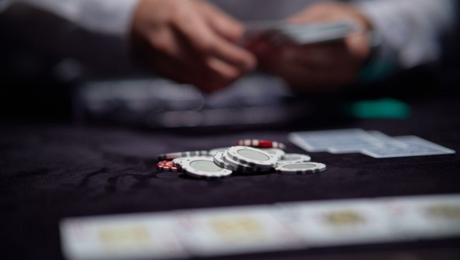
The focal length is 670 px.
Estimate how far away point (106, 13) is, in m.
0.705
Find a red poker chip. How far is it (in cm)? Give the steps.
Location: (261, 143)
Edge pixels: (236, 142), (286, 145)
Span in pixels = √((286 - 236)² + (145 - 142)²) = 50 px
Physical span ≈ 3.9 cm
Depth = focal length · physical span / span in pixels = 670 · 3.9 / 50 = 52.3 cm
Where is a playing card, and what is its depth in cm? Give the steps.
Location: (234, 231)
Edge pixels: (176, 229), (298, 239)
Span in pixels = √((298 - 176)² + (239 - 229)²) = 122 px
Physical span ≈ 6.9 cm
Depth = focal length · physical span / span in pixels = 670 · 6.9 / 122 = 37.9 cm
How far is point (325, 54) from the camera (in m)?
0.726
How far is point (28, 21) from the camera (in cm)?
73.0
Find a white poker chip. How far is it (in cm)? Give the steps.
Location: (203, 168)
Edge pixels: (180, 163), (231, 174)
Span in pixels = √((231 - 180)² + (174 - 163)²) = 52 px
Physical span ≈ 3.7 cm
Depth = focal length · physical span / span in pixels = 670 · 3.7 / 52 = 47.7 cm
